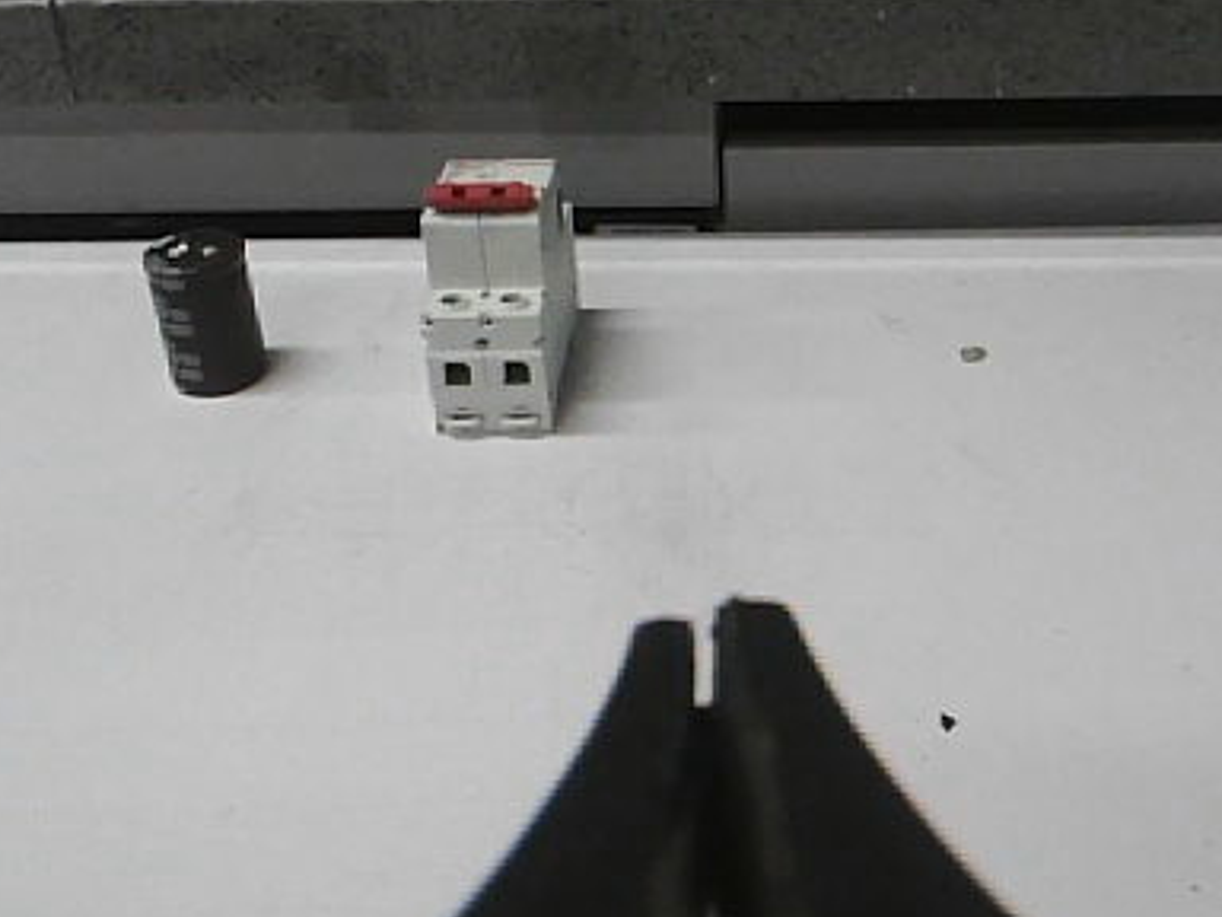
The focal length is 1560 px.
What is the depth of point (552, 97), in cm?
55.5
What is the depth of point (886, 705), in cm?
36.7
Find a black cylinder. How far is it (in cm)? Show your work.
Position in the image: (198, 284)
Edge pixels: (189, 230), (221, 393)
Apparent span = √((221 − 189)² + (393 − 230)²) = 166 px
Real span ≈ 5.2 cm
Distance = focal length × real span ÷ apparent span = 1560 × 5.2 ÷ 166 = 48.9 cm
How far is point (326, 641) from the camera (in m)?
0.395
